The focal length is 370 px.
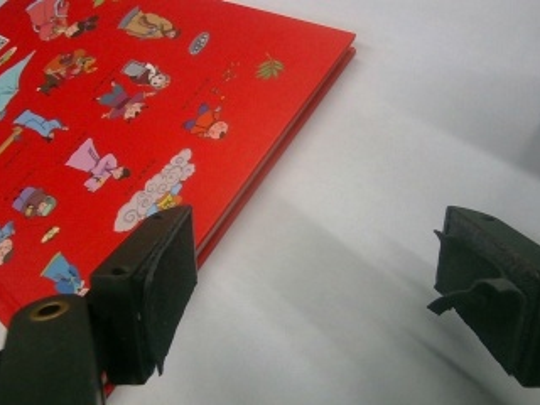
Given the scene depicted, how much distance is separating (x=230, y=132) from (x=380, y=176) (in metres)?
0.062

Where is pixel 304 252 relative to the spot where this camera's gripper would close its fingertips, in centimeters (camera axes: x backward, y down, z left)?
(-2.0, 0.9, 0.0)

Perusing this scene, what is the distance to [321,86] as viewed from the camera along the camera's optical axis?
6.00 inches

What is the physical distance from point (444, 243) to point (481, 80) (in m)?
0.087

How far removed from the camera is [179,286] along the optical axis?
0.287 feet

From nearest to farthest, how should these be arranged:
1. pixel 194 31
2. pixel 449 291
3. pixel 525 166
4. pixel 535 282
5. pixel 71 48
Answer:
pixel 535 282, pixel 449 291, pixel 525 166, pixel 194 31, pixel 71 48

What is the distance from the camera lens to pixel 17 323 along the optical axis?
6.2 cm

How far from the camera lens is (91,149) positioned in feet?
0.551

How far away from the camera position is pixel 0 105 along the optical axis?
0.202 m

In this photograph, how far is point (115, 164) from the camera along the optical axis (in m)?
0.160

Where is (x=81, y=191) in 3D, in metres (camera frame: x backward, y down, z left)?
(-0.158, -0.005, 0.080)

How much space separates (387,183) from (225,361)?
0.279 ft

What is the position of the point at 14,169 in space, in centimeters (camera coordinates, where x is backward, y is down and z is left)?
(-17.6, -1.6, 12.1)

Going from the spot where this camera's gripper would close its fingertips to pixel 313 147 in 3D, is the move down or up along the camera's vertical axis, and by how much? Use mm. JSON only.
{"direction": "up", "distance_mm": 31}

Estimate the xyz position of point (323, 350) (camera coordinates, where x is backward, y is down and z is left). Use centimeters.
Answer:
(-11.6, 4.7, -1.7)

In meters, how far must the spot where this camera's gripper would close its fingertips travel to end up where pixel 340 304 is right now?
0.029

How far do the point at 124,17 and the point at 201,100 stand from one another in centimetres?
8.9

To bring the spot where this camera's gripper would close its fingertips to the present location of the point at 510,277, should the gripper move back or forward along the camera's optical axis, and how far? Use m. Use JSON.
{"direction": "back", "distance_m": 0.042}

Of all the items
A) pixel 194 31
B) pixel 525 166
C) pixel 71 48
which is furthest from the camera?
pixel 71 48

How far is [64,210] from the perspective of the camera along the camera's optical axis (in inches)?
6.17

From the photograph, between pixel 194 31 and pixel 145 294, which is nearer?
pixel 145 294

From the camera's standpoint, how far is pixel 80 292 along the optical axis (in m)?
0.138

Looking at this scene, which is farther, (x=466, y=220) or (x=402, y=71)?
(x=402, y=71)

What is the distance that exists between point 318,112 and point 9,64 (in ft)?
0.617

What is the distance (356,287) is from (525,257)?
60 mm

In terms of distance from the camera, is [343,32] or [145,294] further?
[343,32]

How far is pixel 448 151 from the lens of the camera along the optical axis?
13.3cm
